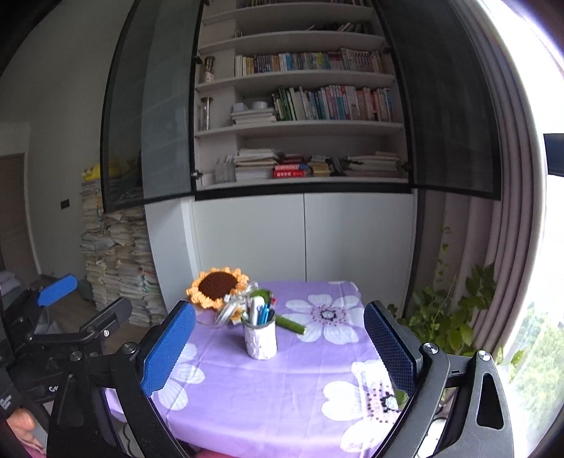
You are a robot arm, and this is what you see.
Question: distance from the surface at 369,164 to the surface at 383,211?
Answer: 253 mm

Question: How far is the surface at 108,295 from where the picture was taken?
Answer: 1226 mm

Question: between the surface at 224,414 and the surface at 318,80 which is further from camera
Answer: The surface at 318,80

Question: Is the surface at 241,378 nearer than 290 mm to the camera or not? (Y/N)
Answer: N

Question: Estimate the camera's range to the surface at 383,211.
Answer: 879 mm

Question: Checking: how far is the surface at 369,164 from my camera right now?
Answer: 948 mm

